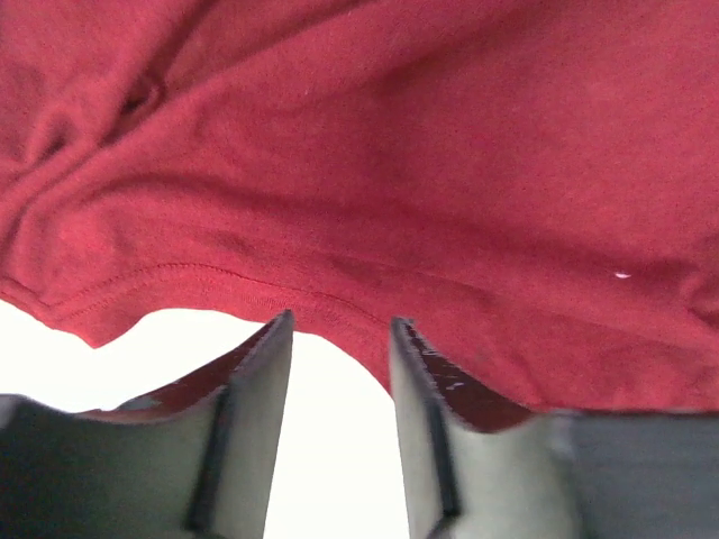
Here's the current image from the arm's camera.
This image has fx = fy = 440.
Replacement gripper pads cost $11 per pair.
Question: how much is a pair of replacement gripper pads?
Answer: $11 per pair

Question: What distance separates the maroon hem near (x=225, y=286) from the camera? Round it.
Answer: 19 centimeters

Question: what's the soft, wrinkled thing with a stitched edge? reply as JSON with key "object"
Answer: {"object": "red cloth"}

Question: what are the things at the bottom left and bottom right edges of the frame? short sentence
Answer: They are the two fingers of the gripper.

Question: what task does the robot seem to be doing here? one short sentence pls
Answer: It seems to be handling a garment or piece of fabric, possibly to grasp or fold it.

